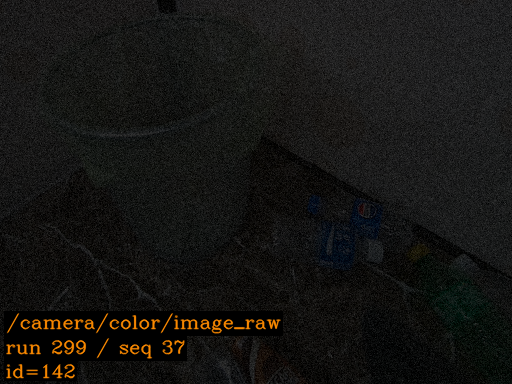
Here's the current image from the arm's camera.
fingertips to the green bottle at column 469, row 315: 40.8 cm
